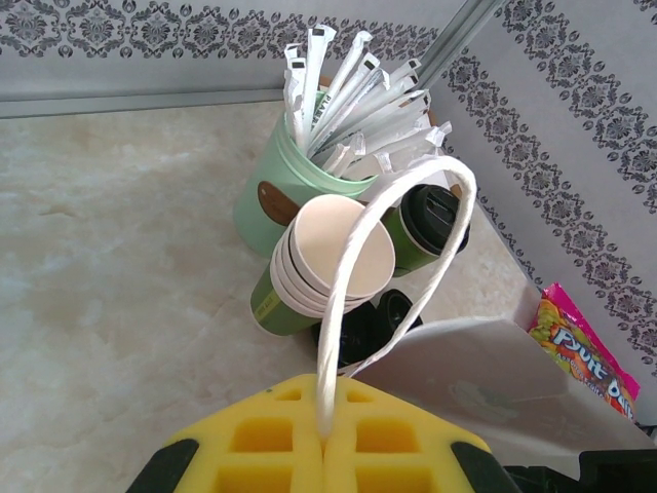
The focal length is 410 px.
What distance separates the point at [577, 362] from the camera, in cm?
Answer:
52.7 centimeters
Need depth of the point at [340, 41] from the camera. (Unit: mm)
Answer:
607 millimeters
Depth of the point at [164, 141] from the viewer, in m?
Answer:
0.467 meters
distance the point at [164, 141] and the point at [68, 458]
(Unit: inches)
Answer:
12.9 inches
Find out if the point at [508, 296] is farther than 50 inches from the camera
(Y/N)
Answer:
N
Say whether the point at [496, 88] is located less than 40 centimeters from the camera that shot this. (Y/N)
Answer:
N
